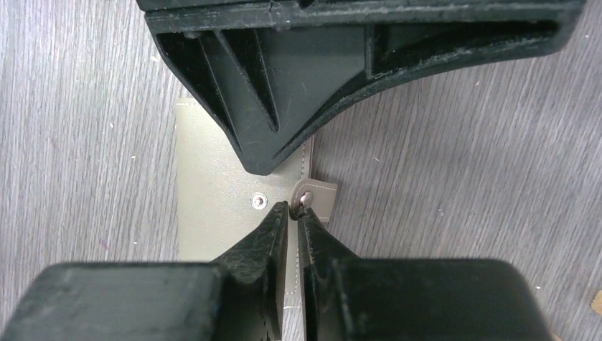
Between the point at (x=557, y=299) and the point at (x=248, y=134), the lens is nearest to the point at (x=248, y=134).
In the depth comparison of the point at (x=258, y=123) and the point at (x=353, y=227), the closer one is the point at (x=258, y=123).
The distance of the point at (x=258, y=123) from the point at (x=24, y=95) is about 17.5 centimetres.
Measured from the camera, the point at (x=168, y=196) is 19.2 centimetres away.
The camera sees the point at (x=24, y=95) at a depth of 19.2 centimetres.
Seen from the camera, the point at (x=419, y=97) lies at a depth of 17.0 centimetres.
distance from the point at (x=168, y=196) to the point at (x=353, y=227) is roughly 11.5 centimetres
